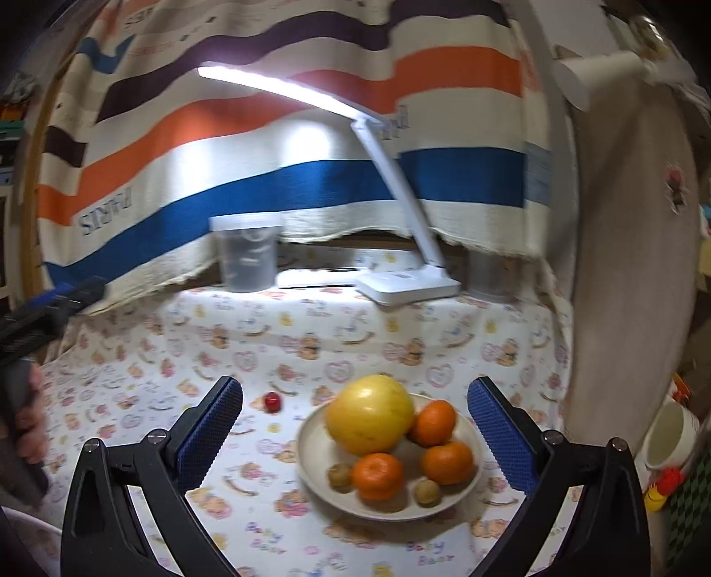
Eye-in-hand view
Need to know the nearer one: the spot at pixel (265, 159) or the plate at (310, 462). -> The plate at (310, 462).
Estimate the distance between the camera and the spot at pixel (567, 365). -> 27.5 cm.
So how far is the spot at pixel (376, 358) from the plate at (310, 462)? -> 15.4 cm.
Distance from camera: which is greater, the spot at pixel (584, 253) or the spot at pixel (349, 499)? -> The spot at pixel (584, 253).
In this image, is the spot at pixel (223, 472) over 47 cm away from the camera? Yes or no? -> No.
Please determine how far apart the spot at pixel (229, 503) and the spot at pixel (223, 472) are. -> 4.2 cm.
Judging from the image, how far is the spot at pixel (265, 159) from the spot at pixel (567, 365)? -> 52.3 cm.
